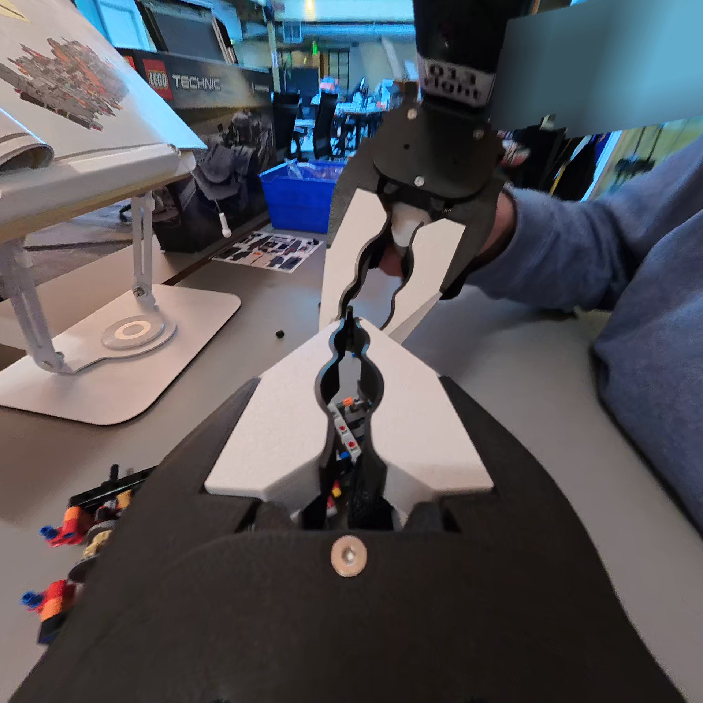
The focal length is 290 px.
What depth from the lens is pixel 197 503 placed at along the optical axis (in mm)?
61

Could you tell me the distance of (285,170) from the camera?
66.0cm

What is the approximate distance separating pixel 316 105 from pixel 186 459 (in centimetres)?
649.1

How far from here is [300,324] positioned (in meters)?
0.379

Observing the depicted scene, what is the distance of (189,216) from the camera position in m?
0.499

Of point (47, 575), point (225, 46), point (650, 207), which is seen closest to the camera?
point (47, 575)

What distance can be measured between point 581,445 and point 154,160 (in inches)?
18.11

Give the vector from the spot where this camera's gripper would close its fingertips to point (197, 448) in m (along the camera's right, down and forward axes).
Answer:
(-0.038, 0.039, -0.080)

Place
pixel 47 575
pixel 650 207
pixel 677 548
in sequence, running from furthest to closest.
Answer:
pixel 650 207 → pixel 677 548 → pixel 47 575

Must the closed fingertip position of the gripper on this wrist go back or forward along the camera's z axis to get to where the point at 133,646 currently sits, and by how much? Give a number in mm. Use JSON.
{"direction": "back", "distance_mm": 112}

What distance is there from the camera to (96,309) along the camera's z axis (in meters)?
0.388

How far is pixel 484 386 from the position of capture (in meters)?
0.308

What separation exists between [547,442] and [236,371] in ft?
0.992

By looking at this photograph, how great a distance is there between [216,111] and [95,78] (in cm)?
27.9

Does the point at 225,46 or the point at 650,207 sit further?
the point at 225,46

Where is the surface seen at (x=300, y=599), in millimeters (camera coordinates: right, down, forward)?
(-8, 37, 44)

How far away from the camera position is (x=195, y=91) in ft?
1.513

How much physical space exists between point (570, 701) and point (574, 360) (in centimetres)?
38.8

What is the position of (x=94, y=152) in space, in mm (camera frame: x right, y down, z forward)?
(-205, -159, 236)

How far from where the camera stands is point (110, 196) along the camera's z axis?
24.4 centimetres

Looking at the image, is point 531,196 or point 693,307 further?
point 531,196

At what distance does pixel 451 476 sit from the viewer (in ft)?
0.216

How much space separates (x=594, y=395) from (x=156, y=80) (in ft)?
2.172

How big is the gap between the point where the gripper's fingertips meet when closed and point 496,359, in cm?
25.3

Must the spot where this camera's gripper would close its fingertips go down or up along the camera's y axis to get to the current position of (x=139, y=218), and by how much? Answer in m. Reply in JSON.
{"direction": "up", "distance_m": 0.131}

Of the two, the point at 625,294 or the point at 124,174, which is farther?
the point at 625,294

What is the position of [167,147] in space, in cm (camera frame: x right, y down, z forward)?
(-18.2, -20.2, 29.2)
